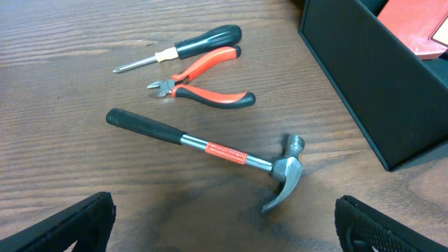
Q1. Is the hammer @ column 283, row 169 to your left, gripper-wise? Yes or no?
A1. no

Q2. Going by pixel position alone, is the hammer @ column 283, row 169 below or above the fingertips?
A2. above

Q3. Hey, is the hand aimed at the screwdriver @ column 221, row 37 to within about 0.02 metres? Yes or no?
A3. no

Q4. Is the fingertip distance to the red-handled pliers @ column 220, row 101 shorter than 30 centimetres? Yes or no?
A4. yes

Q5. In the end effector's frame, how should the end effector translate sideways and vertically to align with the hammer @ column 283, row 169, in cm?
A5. right: 4.5; down: 3.3

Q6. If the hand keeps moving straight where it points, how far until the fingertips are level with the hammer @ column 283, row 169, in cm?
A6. 7.0

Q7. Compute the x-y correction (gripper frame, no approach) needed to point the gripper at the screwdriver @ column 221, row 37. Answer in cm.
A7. left: 0.5; up: 5.0

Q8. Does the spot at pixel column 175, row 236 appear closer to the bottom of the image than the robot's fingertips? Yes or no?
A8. yes

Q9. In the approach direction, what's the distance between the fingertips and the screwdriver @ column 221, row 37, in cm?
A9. 19.8

